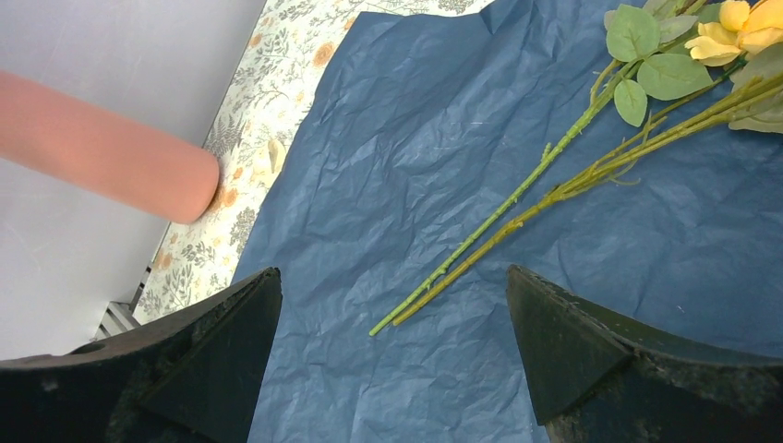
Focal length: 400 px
Input: Would the yellow rose located at (749, 29) survive a crop that discards the left half of the image? Answer in JSON.
Output: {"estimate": "yes"}
Input: To fix the centring error on the yellow rose located at (749, 29), should the camera be rotated left or right? Answer in JSON.
Output: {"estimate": "right"}
